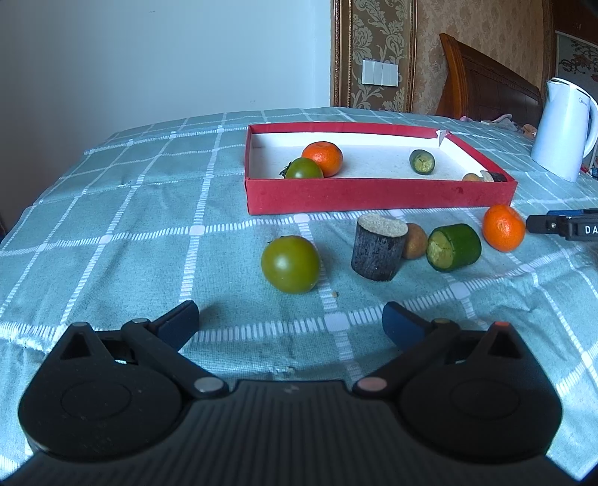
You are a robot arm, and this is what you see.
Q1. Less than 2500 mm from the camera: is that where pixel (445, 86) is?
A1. Yes

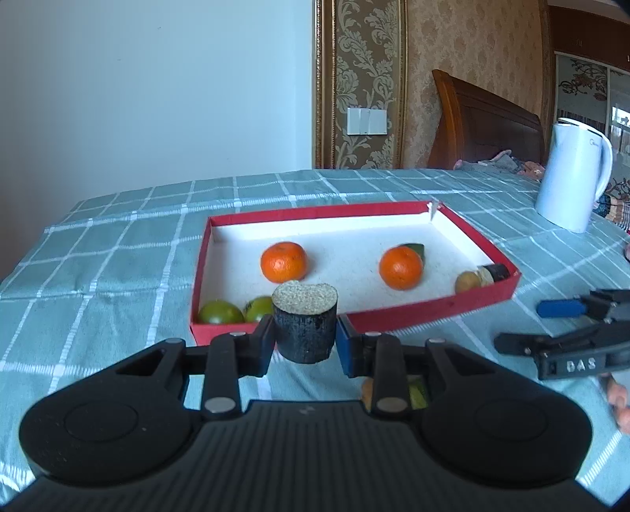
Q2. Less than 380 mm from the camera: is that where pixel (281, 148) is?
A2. No

